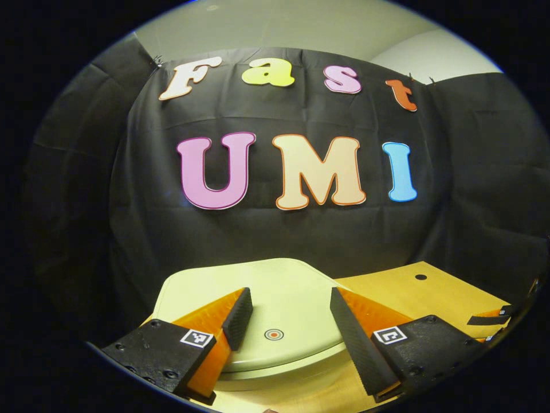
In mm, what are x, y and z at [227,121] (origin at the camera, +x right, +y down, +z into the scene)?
(-176, -346, 585)

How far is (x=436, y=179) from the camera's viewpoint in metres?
0.611

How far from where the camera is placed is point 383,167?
629 millimetres

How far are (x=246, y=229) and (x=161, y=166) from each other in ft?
1.409

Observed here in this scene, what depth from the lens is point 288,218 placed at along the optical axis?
622 mm

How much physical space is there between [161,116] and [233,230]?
623 millimetres

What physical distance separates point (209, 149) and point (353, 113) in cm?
59.1

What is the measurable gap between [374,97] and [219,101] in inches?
26.76

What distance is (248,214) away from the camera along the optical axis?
617 mm

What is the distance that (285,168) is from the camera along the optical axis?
0.607 m

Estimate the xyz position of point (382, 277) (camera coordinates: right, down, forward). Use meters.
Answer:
(0.432, 0.327, 0.601)

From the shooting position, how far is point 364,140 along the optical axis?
624 mm

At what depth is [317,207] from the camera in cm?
62.3

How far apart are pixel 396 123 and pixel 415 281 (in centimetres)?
77.5

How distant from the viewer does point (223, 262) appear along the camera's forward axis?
629mm

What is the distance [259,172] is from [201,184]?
208 millimetres

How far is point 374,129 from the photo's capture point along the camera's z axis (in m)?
0.622

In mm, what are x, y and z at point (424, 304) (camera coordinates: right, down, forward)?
(454, 344, 339)
